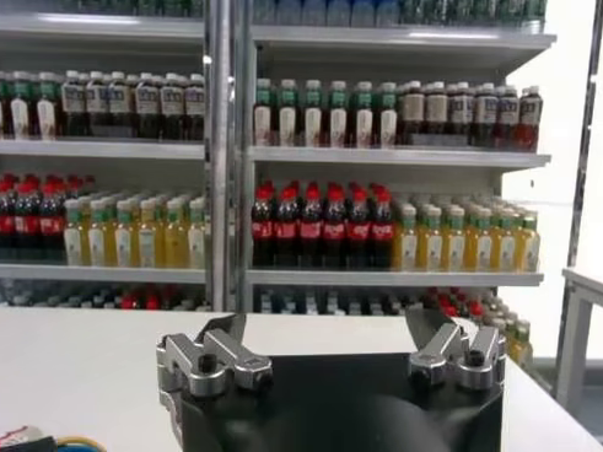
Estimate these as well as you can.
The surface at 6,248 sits 122.5 centimeters from the camera.
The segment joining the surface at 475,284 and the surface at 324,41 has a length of 82.3 centimeters.
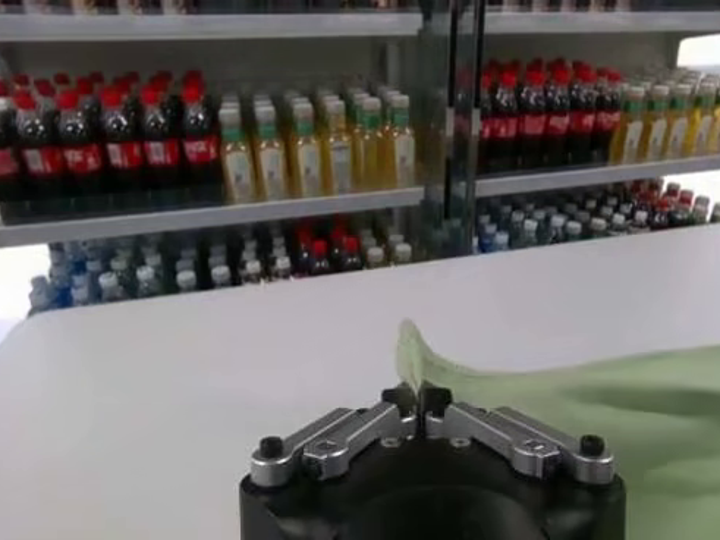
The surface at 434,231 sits 109.5 centimeters from the camera.
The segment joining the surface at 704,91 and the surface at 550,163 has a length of 45.9 centimeters.
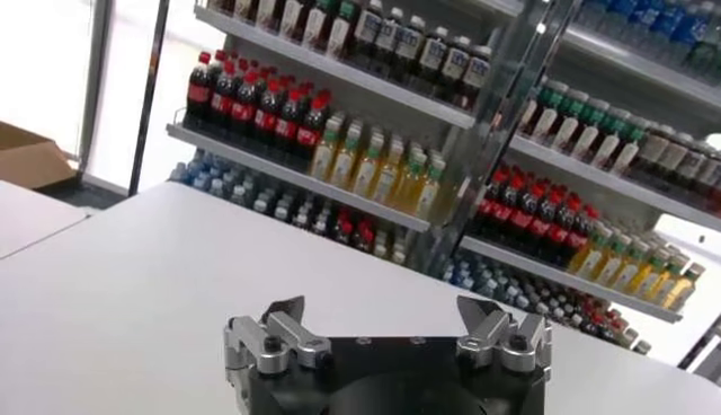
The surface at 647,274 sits 127.5 centimeters from the camera.
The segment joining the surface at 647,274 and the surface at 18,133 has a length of 273.0 centimeters.
